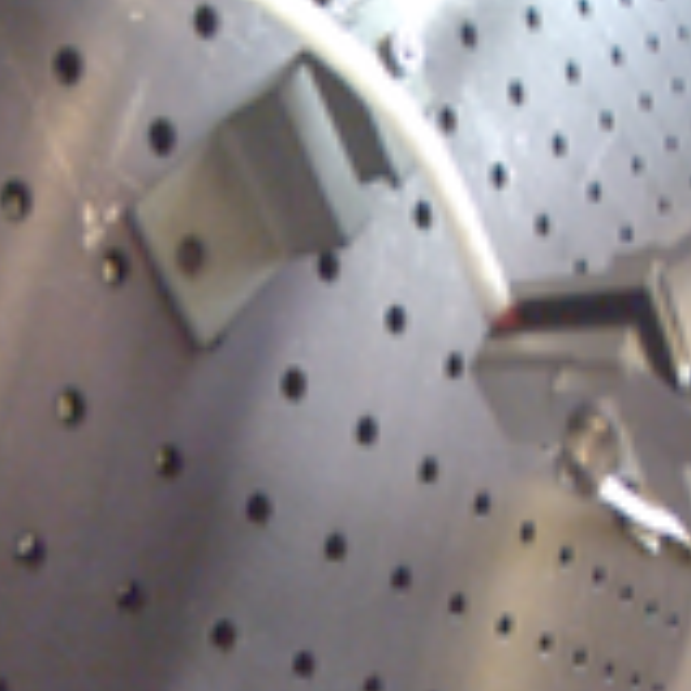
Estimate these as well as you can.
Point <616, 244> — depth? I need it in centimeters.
Point <616, 244> has a depth from the camera of 25.6 cm.
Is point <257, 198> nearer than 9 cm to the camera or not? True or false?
false
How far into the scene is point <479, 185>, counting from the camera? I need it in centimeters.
Point <479, 185> sits 20.9 cm from the camera.
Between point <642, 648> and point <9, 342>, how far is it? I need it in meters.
The 3D distance between point <9, 342> and point <642, 648> comes to 0.270 m.
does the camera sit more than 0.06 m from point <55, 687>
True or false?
true
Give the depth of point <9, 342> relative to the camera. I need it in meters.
Point <9, 342> has a depth from the camera of 0.130 m.
